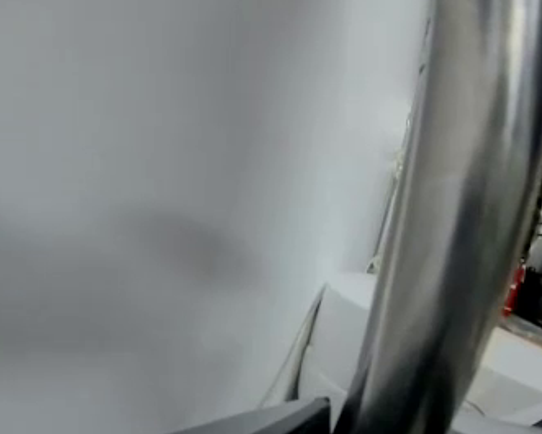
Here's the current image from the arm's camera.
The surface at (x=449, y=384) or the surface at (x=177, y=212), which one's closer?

The surface at (x=449, y=384)

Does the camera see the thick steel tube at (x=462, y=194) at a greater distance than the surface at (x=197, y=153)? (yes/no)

No

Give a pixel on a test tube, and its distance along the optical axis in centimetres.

No test tube in view

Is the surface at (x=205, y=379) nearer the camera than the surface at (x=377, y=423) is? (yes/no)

No

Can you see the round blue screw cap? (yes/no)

No

